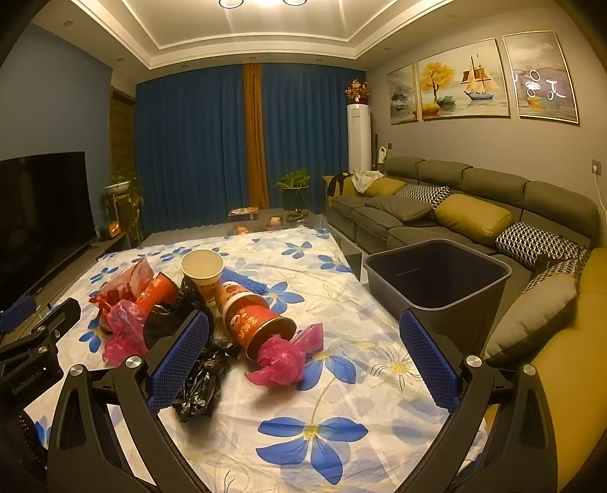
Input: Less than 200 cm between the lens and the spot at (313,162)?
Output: nope
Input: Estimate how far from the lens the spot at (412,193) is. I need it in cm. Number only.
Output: 204
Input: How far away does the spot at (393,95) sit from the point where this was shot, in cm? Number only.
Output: 257
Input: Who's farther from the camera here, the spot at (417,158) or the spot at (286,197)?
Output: spot at (417,158)
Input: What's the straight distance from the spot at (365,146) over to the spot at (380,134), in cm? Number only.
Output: 34
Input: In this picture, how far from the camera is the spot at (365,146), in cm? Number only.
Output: 316
